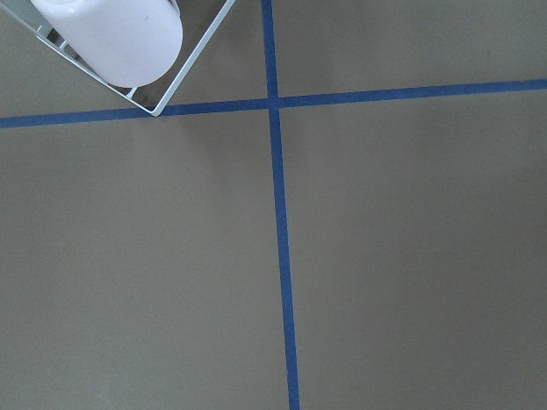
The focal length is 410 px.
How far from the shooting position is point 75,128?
392 millimetres

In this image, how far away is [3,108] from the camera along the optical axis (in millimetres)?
394

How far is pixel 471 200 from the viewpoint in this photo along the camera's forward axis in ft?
1.255

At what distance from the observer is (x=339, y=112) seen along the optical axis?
387 millimetres

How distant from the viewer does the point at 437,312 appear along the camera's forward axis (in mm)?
382

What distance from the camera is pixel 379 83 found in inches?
15.21

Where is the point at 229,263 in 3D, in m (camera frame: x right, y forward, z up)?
(-0.042, 0.387, -0.056)

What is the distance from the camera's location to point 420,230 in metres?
0.384

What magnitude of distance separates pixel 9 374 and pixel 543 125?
0.561m

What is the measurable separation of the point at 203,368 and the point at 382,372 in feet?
0.556

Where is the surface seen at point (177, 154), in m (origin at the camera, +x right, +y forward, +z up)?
(-0.091, 0.390, 0.048)

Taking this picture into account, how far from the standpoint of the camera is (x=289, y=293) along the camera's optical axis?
0.386m

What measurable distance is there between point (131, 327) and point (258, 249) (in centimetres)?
14.2

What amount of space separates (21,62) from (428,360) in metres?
0.481

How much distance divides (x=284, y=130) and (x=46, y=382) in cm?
33.2

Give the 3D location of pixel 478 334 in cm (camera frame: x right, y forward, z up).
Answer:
(19.3, 38.1, -12.2)

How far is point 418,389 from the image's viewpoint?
1.255 feet

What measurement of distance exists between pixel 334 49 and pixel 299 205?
15.2cm
